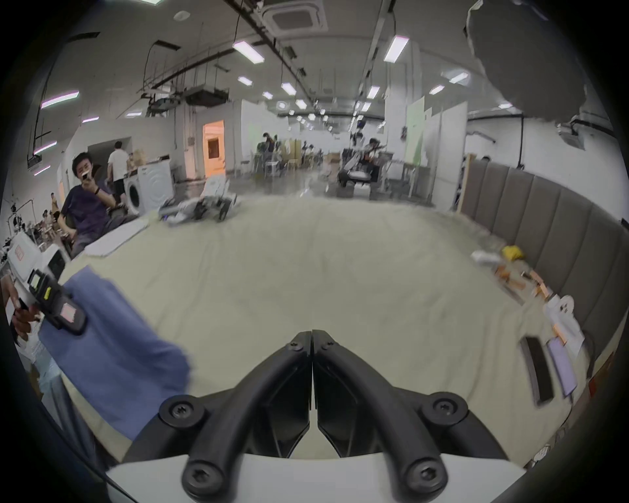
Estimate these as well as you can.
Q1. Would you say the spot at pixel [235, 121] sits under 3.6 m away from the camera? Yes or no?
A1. No

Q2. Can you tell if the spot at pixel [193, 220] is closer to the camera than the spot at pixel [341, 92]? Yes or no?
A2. Yes

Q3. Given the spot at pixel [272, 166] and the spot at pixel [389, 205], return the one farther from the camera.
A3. The spot at pixel [272, 166]

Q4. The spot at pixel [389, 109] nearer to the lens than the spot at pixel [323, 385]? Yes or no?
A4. No

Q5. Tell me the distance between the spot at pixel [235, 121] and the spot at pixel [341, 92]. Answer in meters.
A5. Around 4.06 m

